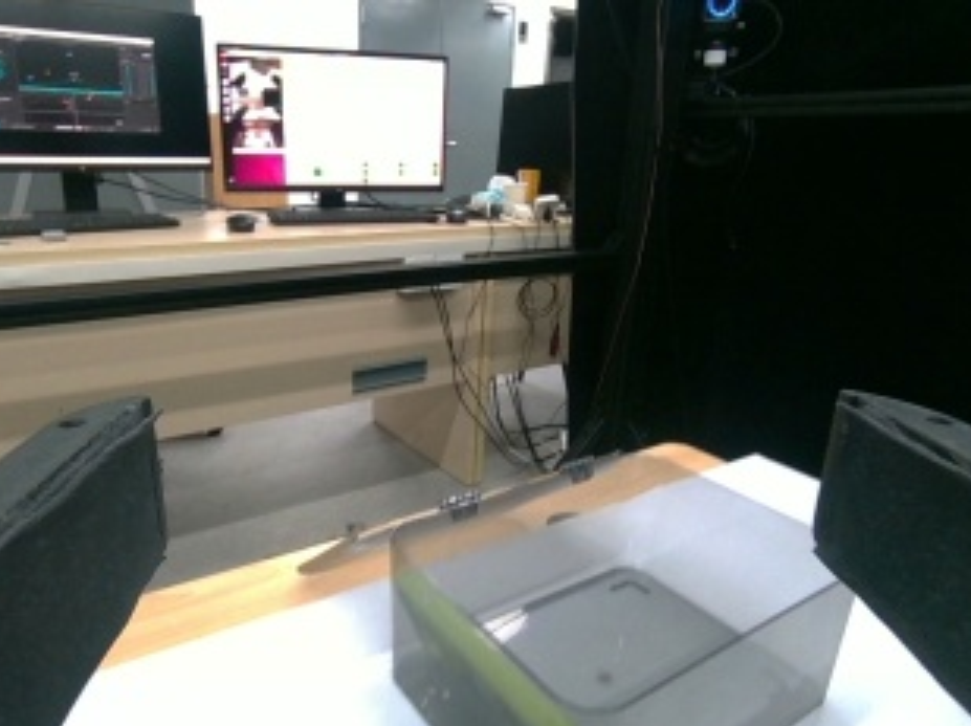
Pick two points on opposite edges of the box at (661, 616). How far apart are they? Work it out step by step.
Actual size ≈ 25.3 cm
Edges: (394, 616), (846, 616)
Size in the image = 846 − 394 = 452 px
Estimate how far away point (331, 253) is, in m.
1.507
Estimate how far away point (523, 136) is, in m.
2.237
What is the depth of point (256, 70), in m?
1.685
